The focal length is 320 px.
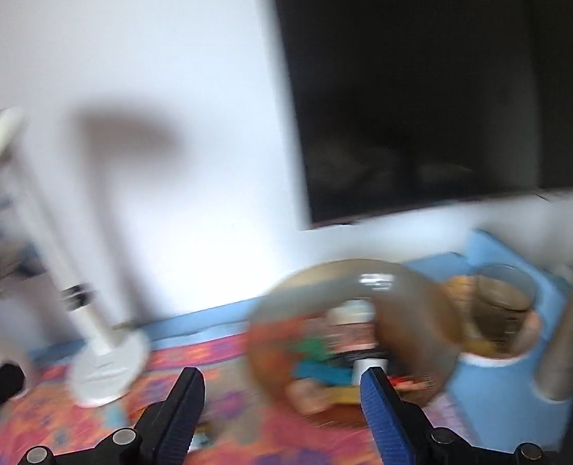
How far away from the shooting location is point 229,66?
39.4cm

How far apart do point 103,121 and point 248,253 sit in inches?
12.39

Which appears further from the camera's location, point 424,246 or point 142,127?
point 424,246

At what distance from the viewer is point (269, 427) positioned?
1.030 feet

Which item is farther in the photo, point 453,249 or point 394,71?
point 453,249

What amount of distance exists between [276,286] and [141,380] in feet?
0.819

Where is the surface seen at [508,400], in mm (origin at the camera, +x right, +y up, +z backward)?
(283, -192, -283)

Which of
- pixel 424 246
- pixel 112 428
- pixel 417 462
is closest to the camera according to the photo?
pixel 417 462

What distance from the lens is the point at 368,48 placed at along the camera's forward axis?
0.321 meters

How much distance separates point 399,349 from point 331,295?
0.131 m

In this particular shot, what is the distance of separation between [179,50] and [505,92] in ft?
1.524

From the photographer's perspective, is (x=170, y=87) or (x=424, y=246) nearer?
(x=170, y=87)

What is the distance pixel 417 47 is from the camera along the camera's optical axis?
32.5cm

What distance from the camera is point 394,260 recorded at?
1.894 feet

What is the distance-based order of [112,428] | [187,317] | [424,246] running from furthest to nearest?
[424,246]
[187,317]
[112,428]

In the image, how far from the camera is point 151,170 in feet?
1.427

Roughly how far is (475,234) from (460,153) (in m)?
0.193

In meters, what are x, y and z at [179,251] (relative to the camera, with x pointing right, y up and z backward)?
(-0.174, -0.028, -0.497)

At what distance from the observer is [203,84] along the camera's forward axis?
1.307 ft

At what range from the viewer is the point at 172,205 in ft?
1.520

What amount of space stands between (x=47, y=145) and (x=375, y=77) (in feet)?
1.530

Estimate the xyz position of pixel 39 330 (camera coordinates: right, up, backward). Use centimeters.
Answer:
(-52.0, -17.8, -49.5)

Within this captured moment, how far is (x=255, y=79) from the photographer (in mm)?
408
